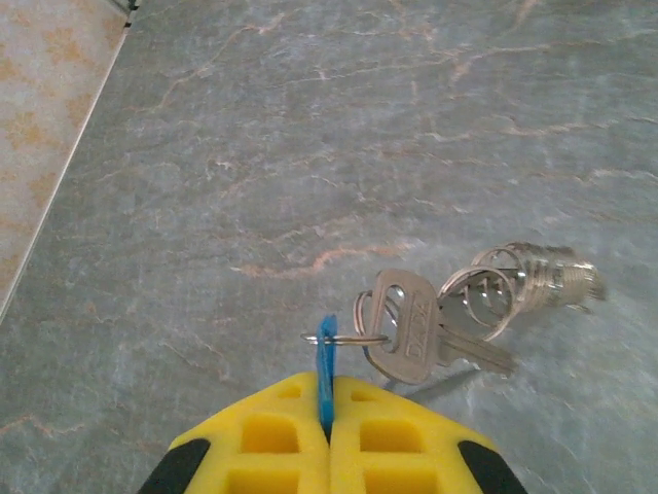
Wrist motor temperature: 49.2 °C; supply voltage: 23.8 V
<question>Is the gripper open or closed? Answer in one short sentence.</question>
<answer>The gripper is closed, with its fingers pinched together.</answer>
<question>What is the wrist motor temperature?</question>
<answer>It is 49.2 °C.</answer>
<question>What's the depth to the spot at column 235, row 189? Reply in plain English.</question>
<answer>Estimated at 420 millimetres.</answer>
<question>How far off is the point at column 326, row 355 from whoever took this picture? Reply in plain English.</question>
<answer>It's 79 millimetres away.</answer>
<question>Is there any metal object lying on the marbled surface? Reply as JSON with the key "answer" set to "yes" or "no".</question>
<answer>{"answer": "yes"}</answer>
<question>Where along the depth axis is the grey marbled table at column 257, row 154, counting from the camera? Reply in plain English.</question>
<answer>Around 418 millimetres.</answer>
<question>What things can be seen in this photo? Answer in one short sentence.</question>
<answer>A yellow gripper, a blue tag, metal rings and keys, a grey marbled surface and a patterned beige surface are in view.</answer>
